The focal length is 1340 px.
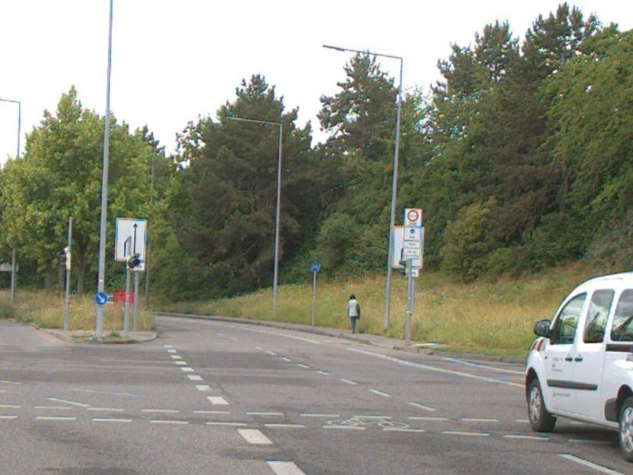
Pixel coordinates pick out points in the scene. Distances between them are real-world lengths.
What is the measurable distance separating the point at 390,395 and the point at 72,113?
4295 cm

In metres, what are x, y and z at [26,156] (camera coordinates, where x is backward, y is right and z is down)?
(-70.93, -15.55, -4.20)

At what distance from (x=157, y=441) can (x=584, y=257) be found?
183ft

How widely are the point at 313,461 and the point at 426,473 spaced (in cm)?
117

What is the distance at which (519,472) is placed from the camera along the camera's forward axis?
12.1 meters

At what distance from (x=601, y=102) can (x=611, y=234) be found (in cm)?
606

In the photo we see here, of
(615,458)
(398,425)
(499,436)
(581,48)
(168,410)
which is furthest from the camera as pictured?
(581,48)

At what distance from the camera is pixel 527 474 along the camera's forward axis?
1192cm

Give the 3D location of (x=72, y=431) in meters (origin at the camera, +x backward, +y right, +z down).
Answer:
(-14.33, -2.65, 2.01)

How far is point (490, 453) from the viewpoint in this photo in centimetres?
1328

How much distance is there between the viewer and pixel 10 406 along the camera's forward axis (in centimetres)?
1741

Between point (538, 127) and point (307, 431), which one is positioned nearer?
point (307, 431)

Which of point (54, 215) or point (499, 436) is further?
point (54, 215)

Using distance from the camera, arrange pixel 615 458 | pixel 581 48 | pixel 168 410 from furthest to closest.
1. pixel 581 48
2. pixel 168 410
3. pixel 615 458

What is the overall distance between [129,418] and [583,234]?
54468mm

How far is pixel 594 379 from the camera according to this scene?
1438 cm

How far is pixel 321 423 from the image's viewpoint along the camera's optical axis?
1624cm

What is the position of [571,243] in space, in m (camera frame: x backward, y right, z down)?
(-69.75, 12.83, 0.30)

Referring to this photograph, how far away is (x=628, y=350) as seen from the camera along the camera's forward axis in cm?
1347

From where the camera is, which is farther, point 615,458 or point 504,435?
point 504,435

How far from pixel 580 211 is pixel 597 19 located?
9.51 meters

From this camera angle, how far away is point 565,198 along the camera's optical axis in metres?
72.6

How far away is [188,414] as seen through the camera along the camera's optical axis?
55.7ft
